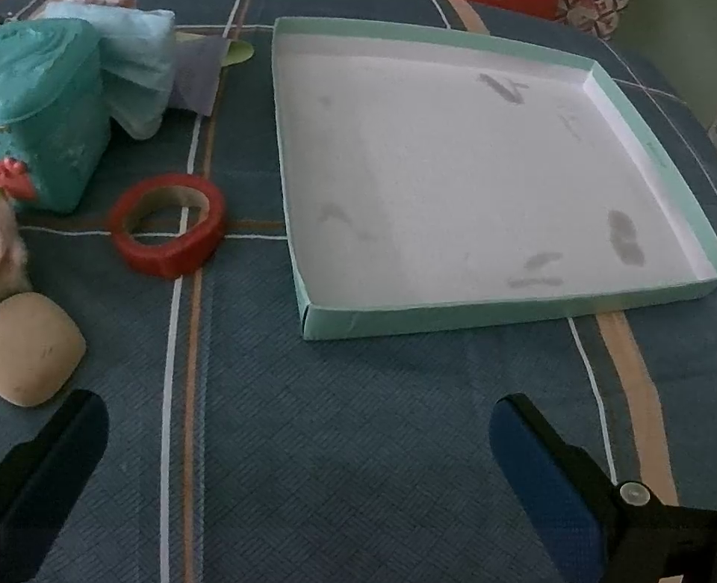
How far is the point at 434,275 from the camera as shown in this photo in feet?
0.746

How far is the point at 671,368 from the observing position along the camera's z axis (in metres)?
0.225

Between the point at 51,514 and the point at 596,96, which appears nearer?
the point at 51,514

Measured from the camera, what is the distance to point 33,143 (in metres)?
0.161

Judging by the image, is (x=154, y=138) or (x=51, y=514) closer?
(x=51, y=514)

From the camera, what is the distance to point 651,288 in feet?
0.718

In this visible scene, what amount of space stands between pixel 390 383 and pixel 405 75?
0.756ft

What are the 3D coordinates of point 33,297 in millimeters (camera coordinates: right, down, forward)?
(-141, 5, 165)

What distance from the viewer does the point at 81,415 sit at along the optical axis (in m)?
0.087

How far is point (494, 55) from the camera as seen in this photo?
334mm

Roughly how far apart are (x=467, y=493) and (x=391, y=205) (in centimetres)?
14.9

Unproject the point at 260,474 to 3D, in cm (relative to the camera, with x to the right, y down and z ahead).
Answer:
(-3.6, 7.2, 16.6)

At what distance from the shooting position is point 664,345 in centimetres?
23.3

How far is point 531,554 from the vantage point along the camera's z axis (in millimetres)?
165

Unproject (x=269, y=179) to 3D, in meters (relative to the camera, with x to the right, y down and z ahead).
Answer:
(-0.048, -0.061, 0.242)

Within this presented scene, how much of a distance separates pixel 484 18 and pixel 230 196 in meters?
0.367

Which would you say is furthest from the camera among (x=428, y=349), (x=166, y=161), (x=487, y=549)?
(x=166, y=161)

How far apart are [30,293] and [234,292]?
96 mm

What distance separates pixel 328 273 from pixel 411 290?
0.040m

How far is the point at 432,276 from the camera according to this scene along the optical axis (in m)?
0.227

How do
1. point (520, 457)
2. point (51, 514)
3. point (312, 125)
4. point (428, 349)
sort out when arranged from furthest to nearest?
1. point (312, 125)
2. point (428, 349)
3. point (520, 457)
4. point (51, 514)

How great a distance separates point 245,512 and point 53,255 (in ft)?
0.508

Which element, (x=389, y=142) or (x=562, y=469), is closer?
(x=562, y=469)
